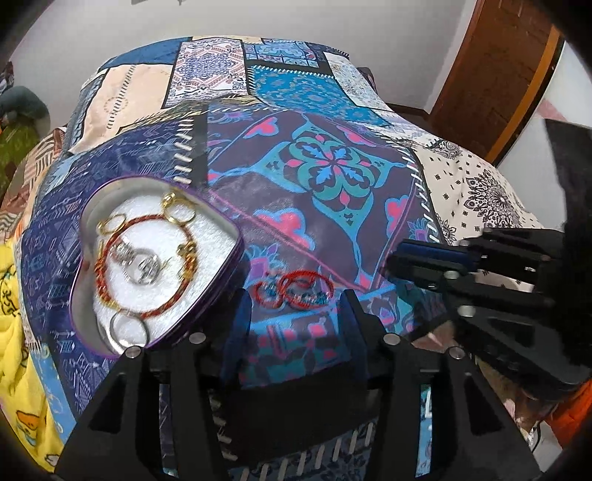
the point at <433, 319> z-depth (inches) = 5
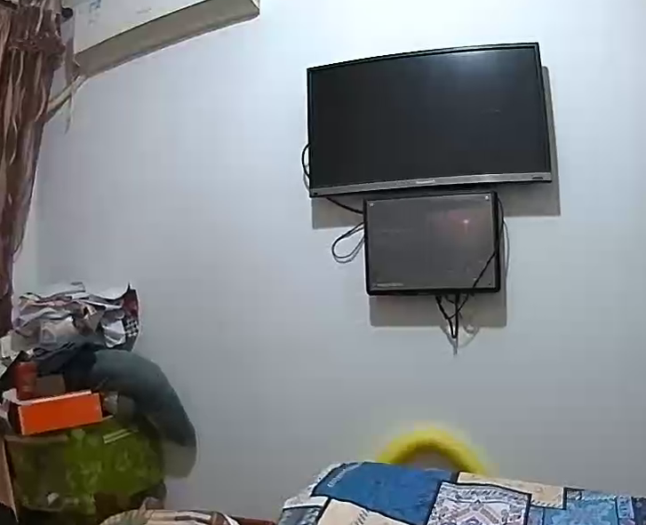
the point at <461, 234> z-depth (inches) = 60
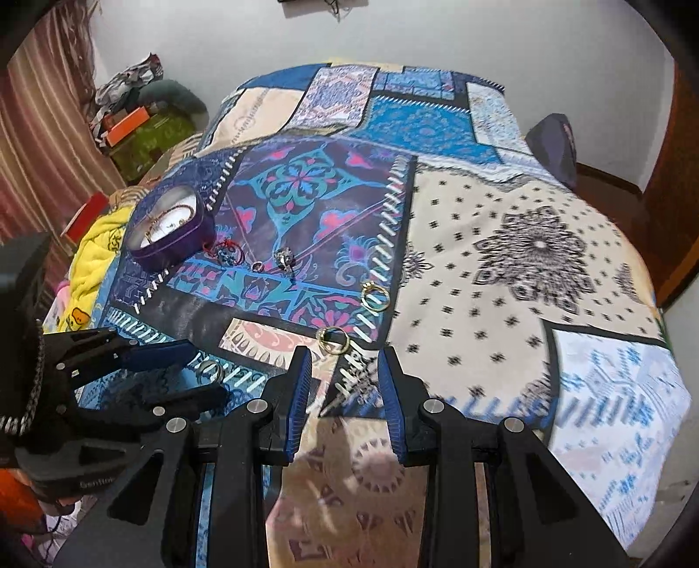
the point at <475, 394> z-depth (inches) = 4
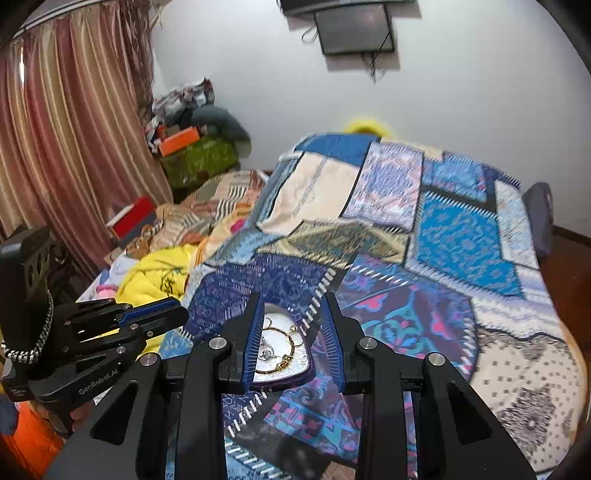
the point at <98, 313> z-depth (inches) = 5
